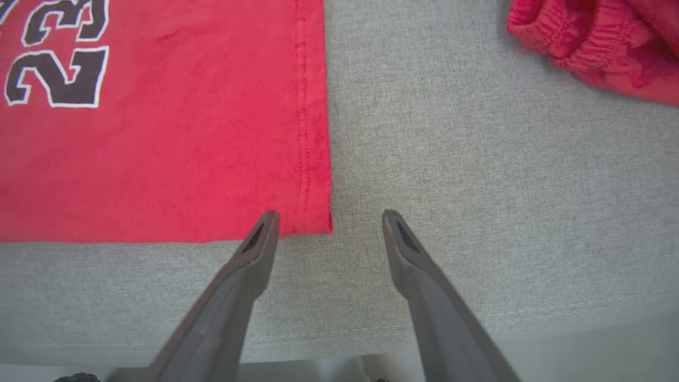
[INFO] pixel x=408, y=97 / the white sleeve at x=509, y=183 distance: not in view
[INFO] distance camera to pixel x=151, y=237: 15.0 centimeters
[INFO] measured depth of pixel x=432, y=49: 15.7 centimeters
[INFO] jersey visible: yes
